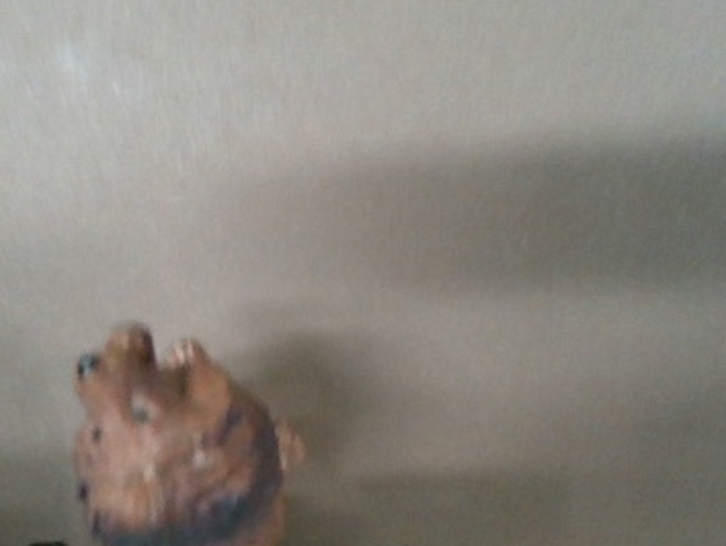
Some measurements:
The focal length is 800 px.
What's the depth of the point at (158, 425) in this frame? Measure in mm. ~119 millimetres
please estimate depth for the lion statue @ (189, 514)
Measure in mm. ~117 millimetres
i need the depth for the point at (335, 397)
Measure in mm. ~186 millimetres
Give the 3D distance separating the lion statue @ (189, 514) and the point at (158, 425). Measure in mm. ~14 millimetres
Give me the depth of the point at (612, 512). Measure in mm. ~189 millimetres
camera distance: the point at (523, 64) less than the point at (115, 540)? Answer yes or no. no
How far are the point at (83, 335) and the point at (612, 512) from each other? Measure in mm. ~132 millimetres
